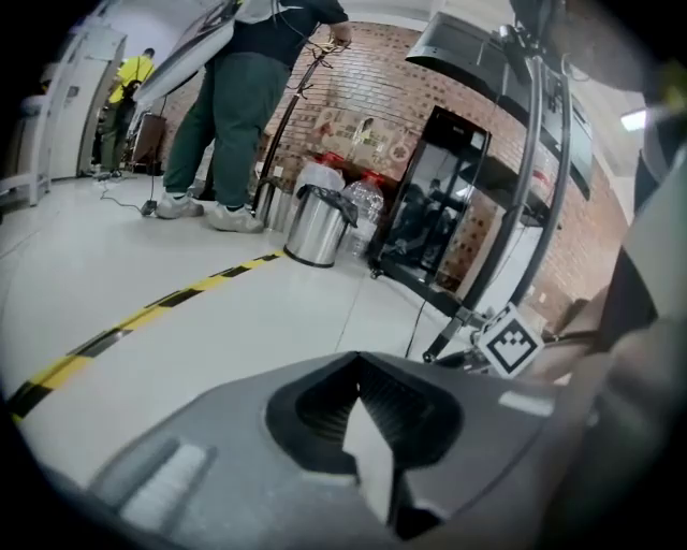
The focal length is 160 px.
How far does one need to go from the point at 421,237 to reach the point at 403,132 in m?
0.566

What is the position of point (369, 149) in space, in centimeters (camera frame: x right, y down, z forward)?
(11.4, -63.3, 71.4)

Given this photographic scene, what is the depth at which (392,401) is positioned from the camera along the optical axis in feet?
0.233

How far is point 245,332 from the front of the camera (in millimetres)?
250

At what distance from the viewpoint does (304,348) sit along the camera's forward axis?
27.7cm

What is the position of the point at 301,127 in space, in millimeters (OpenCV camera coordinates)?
(-393, -1230, 1068)

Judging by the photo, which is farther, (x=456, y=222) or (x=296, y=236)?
(x=456, y=222)

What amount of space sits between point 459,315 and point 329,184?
0.783m

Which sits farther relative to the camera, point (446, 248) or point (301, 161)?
point (301, 161)

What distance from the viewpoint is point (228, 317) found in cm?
25.9

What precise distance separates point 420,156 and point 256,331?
97.1cm

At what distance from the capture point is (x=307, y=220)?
57.9 cm

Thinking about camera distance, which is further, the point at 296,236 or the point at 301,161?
the point at 301,161

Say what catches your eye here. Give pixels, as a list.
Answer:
- person (242, 109)

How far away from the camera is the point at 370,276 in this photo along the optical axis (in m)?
0.784

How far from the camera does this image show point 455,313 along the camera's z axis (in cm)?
46.6

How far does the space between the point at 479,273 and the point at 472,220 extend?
922 mm

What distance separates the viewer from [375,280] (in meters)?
0.777
